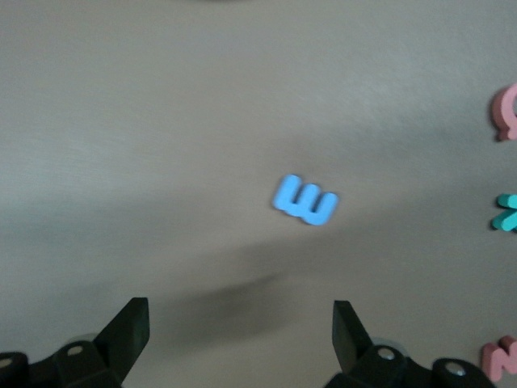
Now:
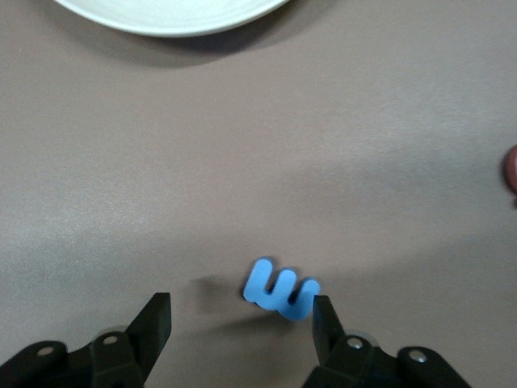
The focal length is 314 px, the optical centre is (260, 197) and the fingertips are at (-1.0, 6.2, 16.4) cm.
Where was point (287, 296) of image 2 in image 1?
[310, 205]
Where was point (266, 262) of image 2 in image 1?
[293, 176]
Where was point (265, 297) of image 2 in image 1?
[290, 205]
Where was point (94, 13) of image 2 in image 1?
out of view
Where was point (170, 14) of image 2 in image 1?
out of view
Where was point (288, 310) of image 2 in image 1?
[311, 217]
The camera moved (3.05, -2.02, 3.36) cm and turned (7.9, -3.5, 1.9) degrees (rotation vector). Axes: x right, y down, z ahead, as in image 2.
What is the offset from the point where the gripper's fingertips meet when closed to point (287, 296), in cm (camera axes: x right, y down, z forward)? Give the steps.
Match in image 1: (310, 205)
Lens distortion: small
Without the rotation = (310, 205) rotated by (-7.9, 3.5, -1.9) degrees = (332, 247)
Disparity in y = 247 - 296 = -49 px
Pixels from centre = 247 - 197 = 50 px
Depth = (focal length · move down - pixels from centre · move ahead) / disparity = (314 · (-2.02) - 50 · 3.36) / (-49) = (-634.28 - 168) / (-49) = -802.28 / (-49) = 16.4 cm
Right of the camera = (x - centre x) · depth / focal length = (287 - 260) · 16.4 / 314 = 1.4 cm
Down from the camera = (y - centre y) · depth / focal length = (296 - 197) · 16.4 / 314 = 5.2 cm
From the fingertips = (right, down, depth) - fingertips = (1.4, 5.2, 16.4) - (-1.0, 6.2, 16.4) = (2.4, -1.0, 0.0) cm
Is that point where the fingertips would close? maybe
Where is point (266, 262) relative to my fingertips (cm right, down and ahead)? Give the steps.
Match in image 1: (293, 176)
Lens distortion: small
Without the rotation = (293, 176) rotated by (-7.9, 3.5, -1.9) degrees = (313, 218)
Disparity in x = 313 - 266 = 47 px
Pixels from centre = 313 - 260 = 53 px
Depth = (focal length · move right - pixels from centre · move ahead) / disparity = (314 · 3.05 - 53 · 3.36) / 47 = (957.7 - 178.08) / 47 = 779.62 / 47 = 16.6 cm
Right of the camera = (x - centre x) · depth / focal length = (266 - 260) · 16.6 / 314 = 0.3 cm
Down from the camera = (y - centre y) · depth / focal length = (262 - 197) · 16.6 / 314 = 3.4 cm
From the fingertips = (right, down, depth) - fingertips = (0.3, 3.4, 16.6) - (-1.0, 6.2, 16.4) = (1.3, -2.8, 0.2) cm
Is that point where the fingertips would close? no
